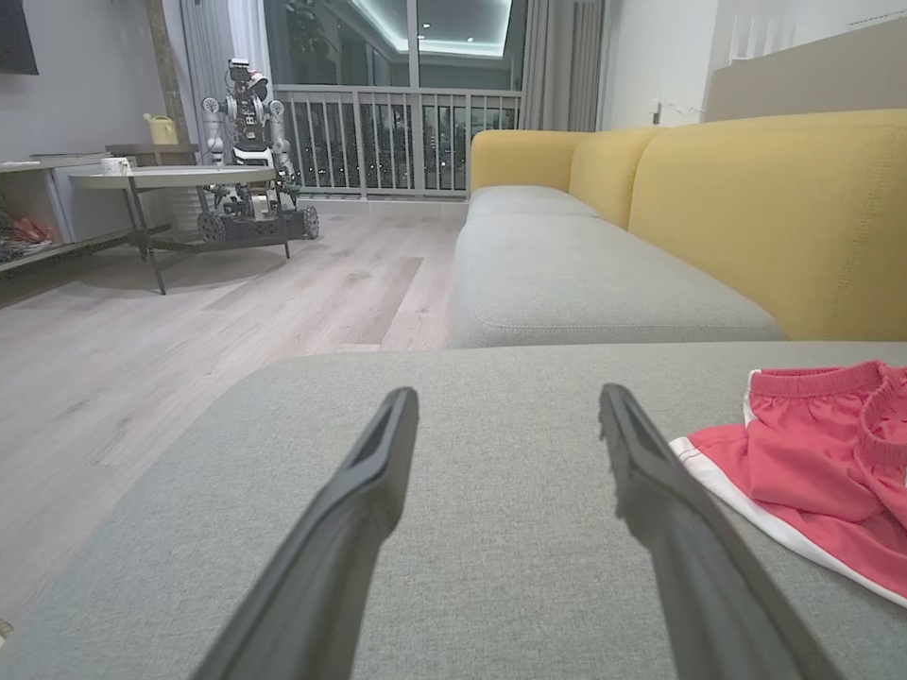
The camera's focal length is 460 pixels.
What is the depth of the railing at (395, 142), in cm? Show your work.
Physical size ≈ 84.5 cm
Opposite edges: (395, 194), (397, 87)
Size in the image = √((397 − 395)² + (194 − 87)²) = 107 px
Depth = focal length × physical size ÷ size in the image = 460 × 84.5 ÷ 107 = 363.3 cm
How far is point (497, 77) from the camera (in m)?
3.726
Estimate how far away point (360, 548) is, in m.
0.072
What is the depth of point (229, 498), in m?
0.317
